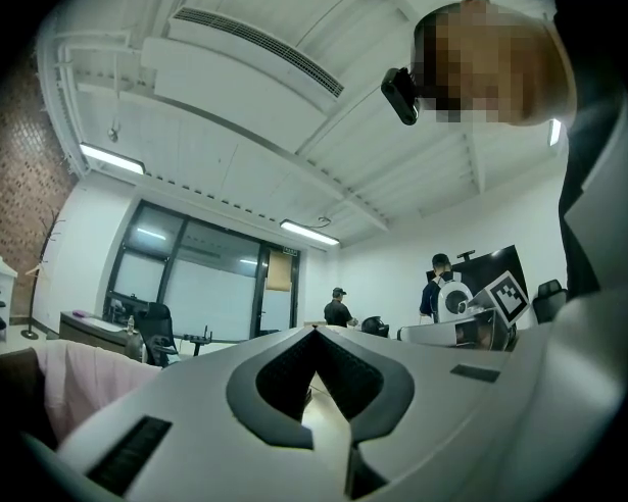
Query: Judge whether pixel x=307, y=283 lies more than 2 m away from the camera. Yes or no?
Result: Yes.
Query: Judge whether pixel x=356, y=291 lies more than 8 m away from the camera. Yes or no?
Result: No.
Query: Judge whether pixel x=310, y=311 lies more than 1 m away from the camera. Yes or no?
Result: Yes.
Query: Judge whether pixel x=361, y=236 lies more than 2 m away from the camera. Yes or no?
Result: Yes.
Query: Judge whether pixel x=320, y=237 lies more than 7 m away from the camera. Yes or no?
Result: No.
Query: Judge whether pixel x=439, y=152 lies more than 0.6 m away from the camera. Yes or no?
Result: Yes.
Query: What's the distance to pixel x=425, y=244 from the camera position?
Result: 2.54 m.
